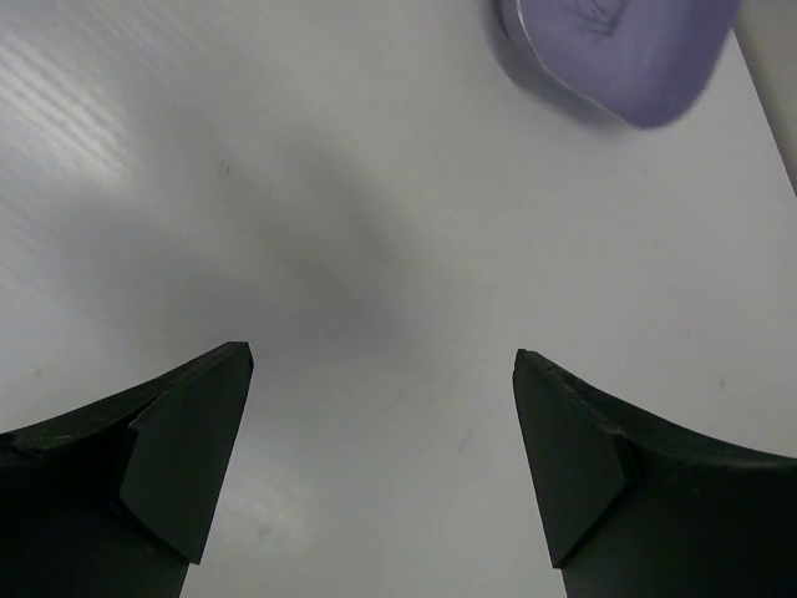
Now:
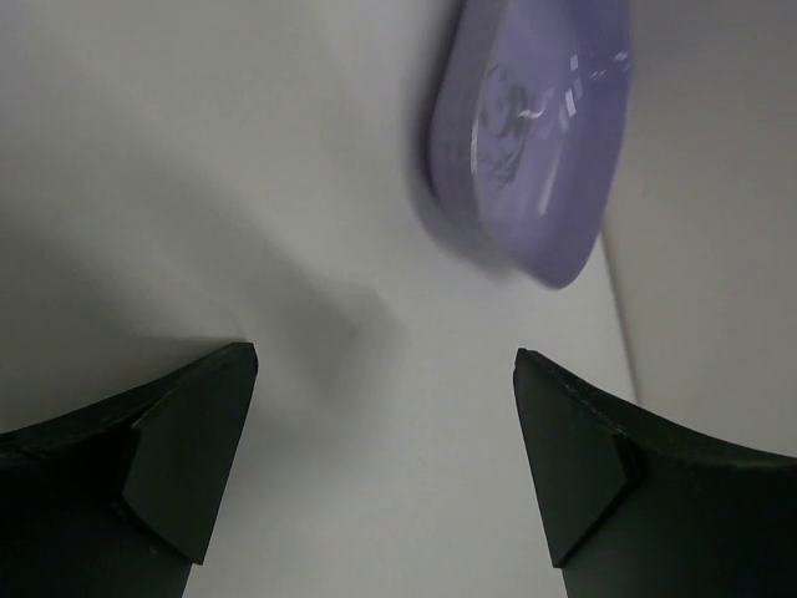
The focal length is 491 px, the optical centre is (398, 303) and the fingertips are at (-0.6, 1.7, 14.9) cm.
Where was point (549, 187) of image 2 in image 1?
[661, 37]
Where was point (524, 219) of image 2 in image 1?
[630, 67]
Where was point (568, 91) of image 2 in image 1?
out of view
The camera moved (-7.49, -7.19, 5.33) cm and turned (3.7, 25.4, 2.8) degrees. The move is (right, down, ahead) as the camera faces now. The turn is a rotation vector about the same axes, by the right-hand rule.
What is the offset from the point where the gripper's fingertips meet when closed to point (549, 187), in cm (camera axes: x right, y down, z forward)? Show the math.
Match in image 1: (661, 37)
Lens distortion: small
Without the rotation = (661, 37) rotated by (-3.7, -25.4, -2.8) degrees = (408, 98)
Disparity in x = 408 - 549 = -141 px
Pixels from centre = 408 - 398 = 10 px
Depth = (focal length · move right - pixels from centre · move ahead) / disparity = (491 · (-7.49) - 10 · 5.33) / (-141) = (-3677.59 - 53.3) / (-141) = -3730.89 / (-141) = 26.5 cm
Right of the camera = (x - centre x) · depth / focal length = (549 - 398) · 26.5 / 491 = 8.1 cm
Down from the camera = (y - centre y) · depth / focal length = (187 - 303) · 26.5 / 491 = -6.3 cm
Offset = (right, down, depth) - fingertips = (8.1, -6.3, 26.5) - (-0.6, 1.7, 14.9) = (8.7, -8.0, 11.6) cm
Between the fingers? no
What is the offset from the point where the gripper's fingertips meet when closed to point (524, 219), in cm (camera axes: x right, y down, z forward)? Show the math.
Match in image 1: (630, 67)
Lens distortion: small
Without the rotation = (630, 67) rotated by (-3.7, -25.4, -2.8) degrees = (385, 120)
Disparity in x = 385 - 524 = -139 px
Pixels from centre = 385 - 398 = -13 px
Depth = (focal length · move right - pixels from centre · move ahead) / disparity = (491 · (-7.49) - (-13) · 5.33) / (-139) = (-3677.59 - (-69.29)) / (-139) = -3608.3 / (-139) = 26.0 cm
Right of the camera = (x - centre x) · depth / focal length = (524 - 398) · 26.0 / 491 = 6.7 cm
Down from the camera = (y - centre y) · depth / focal length = (219 - 303) · 26.0 / 491 = -4.4 cm
Offset = (right, down, depth) - fingertips = (6.7, -4.4, 26.0) - (-0.6, 1.7, 14.9) = (7.3, -6.1, 11.1) cm
Between the fingers? no
